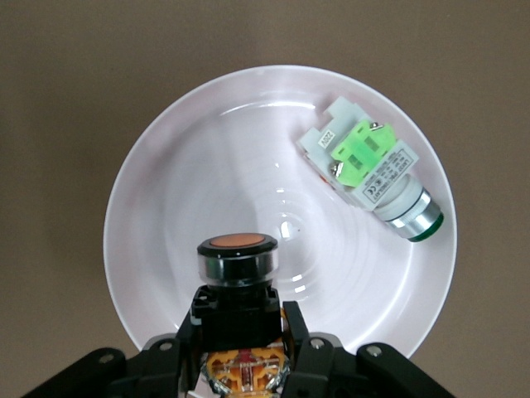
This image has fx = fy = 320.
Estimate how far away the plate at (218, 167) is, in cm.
16.5
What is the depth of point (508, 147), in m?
0.192
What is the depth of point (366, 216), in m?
0.185
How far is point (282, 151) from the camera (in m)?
0.176
